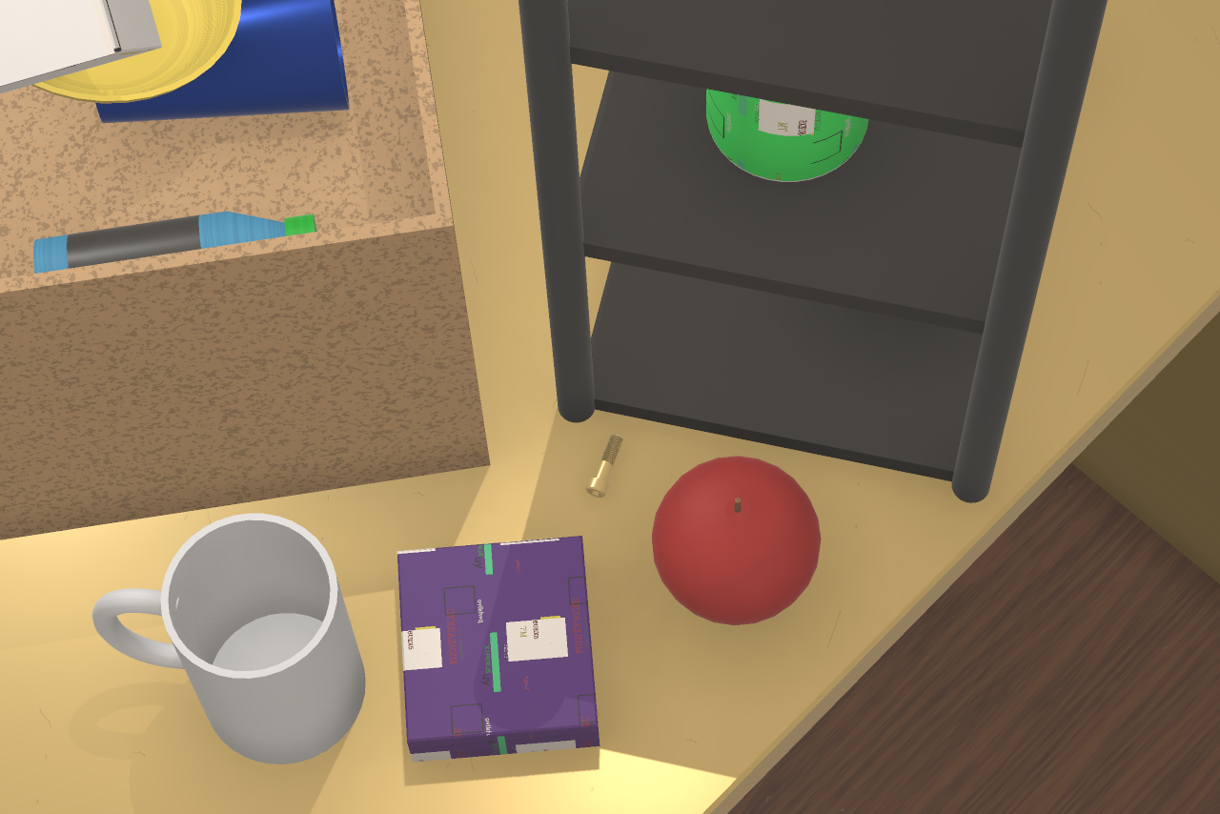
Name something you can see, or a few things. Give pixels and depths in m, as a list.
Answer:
- bolt (604, 468): 1.246 m
- mug (253, 622): 1.223 m

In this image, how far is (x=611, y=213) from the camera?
113.2 centimetres

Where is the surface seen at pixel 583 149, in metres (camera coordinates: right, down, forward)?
(-0.012, -0.121, 1.325)

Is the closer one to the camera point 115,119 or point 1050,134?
point 1050,134

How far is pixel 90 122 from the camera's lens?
133.5 cm

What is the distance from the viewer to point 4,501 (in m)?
1.212

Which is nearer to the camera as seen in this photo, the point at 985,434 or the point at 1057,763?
the point at 985,434

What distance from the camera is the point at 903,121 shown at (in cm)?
98.9

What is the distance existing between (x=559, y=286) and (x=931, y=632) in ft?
3.523

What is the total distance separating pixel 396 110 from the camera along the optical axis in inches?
52.49

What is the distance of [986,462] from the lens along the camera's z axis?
1.205m

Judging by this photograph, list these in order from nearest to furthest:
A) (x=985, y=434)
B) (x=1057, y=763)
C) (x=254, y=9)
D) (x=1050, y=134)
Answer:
(x=1050, y=134)
(x=985, y=434)
(x=254, y=9)
(x=1057, y=763)

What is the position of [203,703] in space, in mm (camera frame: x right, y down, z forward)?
(-168, 123, 1168)

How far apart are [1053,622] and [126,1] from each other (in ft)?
3.981

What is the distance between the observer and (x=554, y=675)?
3.883 ft

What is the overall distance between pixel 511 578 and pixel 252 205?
235 millimetres

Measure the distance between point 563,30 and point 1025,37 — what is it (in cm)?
16.3

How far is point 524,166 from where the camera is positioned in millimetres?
1322
